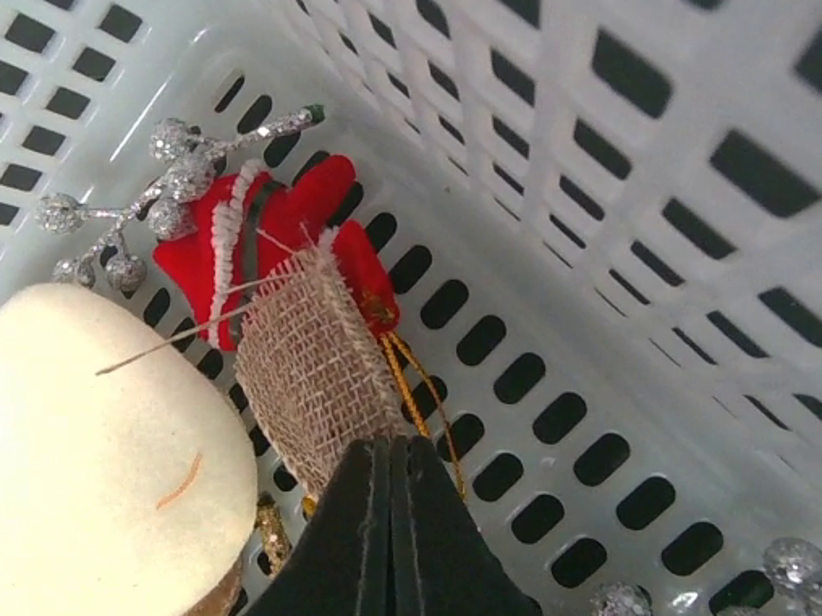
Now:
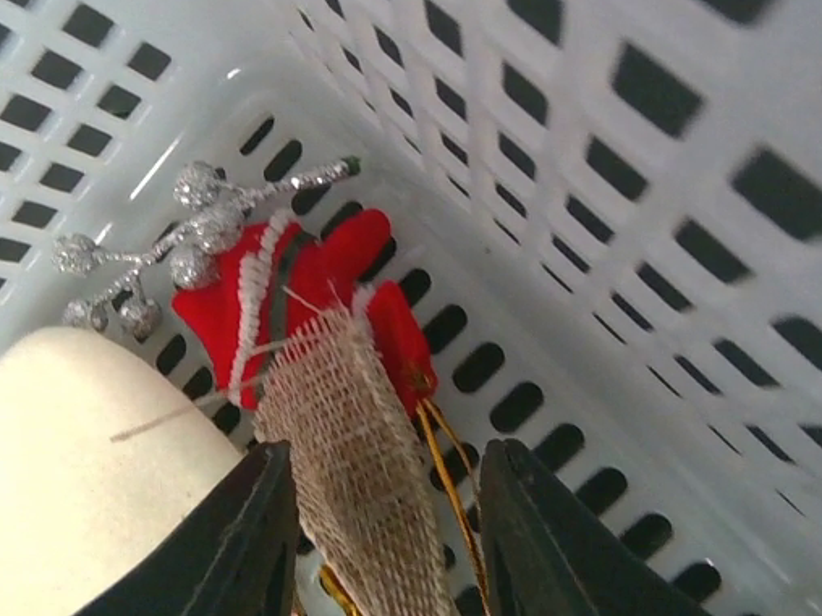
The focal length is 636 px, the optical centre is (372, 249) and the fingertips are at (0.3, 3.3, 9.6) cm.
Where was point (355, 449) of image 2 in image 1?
[328, 378]
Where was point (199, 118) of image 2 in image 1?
[173, 79]
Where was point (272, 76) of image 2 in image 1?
[241, 36]
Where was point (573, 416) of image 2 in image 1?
[535, 347]
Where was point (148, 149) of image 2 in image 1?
[125, 110]
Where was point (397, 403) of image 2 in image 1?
[366, 333]
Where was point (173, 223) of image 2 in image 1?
[153, 181]
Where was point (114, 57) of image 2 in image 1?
[85, 19]
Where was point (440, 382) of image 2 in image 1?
[405, 318]
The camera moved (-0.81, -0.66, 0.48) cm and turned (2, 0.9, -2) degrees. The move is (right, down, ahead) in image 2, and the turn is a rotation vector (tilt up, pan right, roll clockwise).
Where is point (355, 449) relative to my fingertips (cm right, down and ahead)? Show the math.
Match in image 1: (328, 378)
Lens distortion: small
With the camera's turn undone = (328, 378) rotated by (-2, -0.9, 2) degrees = (313, 400)
Disparity in y = 400 - 449 = -49 px
Pixels from centre = 400 - 249 = 151 px
Depth = (focal length * move down - pixels from centre * move ahead) / disparity = (636 * (-0.66) - 151 * 0.48) / (-49) = (-419.76 - 72.48) / (-49) = -492.24 / (-49) = 10.0 cm
Right of the camera = (x - centre x) * depth / focal length = (355 - 372) * 10.0 / 636 = -0.3 cm
Down from the camera = (y - centre y) * depth / focal length = (449 - 249) * 10.0 / 636 = 3.1 cm
Offset = (right, down, depth) - fingertips = (-0.3, 3.1, 10.0) - (0.3, 3.3, 9.6) = (-0.6, -0.2, 0.4) cm
Would the fingertips close on that exact spot? yes
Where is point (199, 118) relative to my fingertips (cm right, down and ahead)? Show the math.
Match in image 1: (173, 79)
Lens distortion: small
With the camera's turn undone = (173, 79) rotated by (-2, -0.9, 2) degrees = (169, 95)
Disparity in x = 169 - 199 = -30 px
Pixels from centre = 169 - 372 = -203 px
Depth = (focal length * move right - pixels from centre * move ahead) / disparity = (636 * (-0.81) - (-203) * 0.48) / (-30) = (-515.16 - (-97.44)) / (-30) = -417.72 / (-30) = 13.9 cm
Right of the camera = (x - centre x) * depth / focal length = (199 - 372) * 13.9 / 636 = -3.8 cm
Down from the camera = (y - centre y) * depth / focal length = (118 - 249) * 13.9 / 636 = -2.9 cm
Offset = (right, down, depth) - fingertips = (-3.8, -2.9, 13.9) - (0.3, 3.3, 9.6) = (-4.1, -6.2, 4.3) cm
Would the fingertips close on that exact spot? no
